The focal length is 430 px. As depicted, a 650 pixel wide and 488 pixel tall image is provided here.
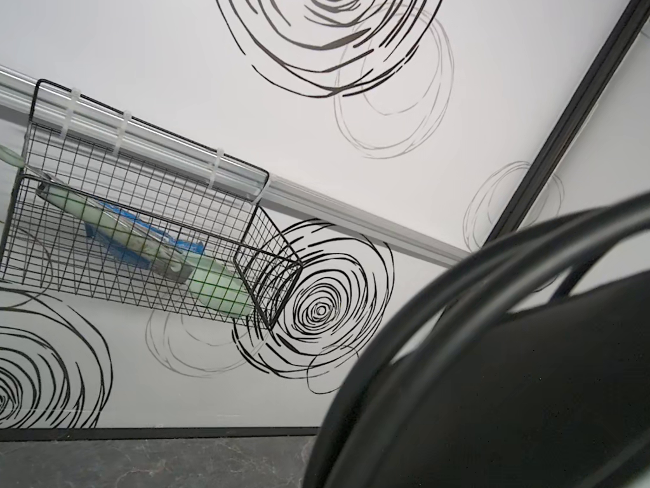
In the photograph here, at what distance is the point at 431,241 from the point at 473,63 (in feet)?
0.909

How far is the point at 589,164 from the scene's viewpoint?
2.593ft

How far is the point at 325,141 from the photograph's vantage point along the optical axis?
61.9cm

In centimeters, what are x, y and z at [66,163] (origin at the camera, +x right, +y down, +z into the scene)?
(-27.7, -7.8, 45.6)

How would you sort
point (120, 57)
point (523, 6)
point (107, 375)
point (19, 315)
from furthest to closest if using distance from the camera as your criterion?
point (523, 6) → point (107, 375) → point (19, 315) → point (120, 57)

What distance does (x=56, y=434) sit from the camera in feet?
1.919

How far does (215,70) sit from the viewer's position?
0.515 meters

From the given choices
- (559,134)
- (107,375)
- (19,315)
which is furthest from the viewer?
(559,134)

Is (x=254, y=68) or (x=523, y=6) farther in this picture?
(x=523, y=6)

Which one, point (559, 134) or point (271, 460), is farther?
point (559, 134)

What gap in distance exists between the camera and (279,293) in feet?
2.304

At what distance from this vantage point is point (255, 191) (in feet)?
1.851

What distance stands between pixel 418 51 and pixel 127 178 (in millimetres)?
425

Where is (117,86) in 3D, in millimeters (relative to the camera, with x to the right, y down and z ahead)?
(-228, -158, 475)

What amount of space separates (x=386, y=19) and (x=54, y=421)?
2.326ft

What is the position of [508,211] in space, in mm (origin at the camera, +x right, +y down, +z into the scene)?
(362, -56, 862)

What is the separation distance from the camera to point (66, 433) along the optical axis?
593 mm

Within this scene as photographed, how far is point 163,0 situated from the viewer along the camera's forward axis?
0.465 m

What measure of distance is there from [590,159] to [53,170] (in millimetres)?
841

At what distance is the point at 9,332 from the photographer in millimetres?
534

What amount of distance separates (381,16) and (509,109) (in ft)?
0.991

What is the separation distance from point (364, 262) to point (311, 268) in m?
0.102

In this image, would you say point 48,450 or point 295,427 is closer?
point 48,450
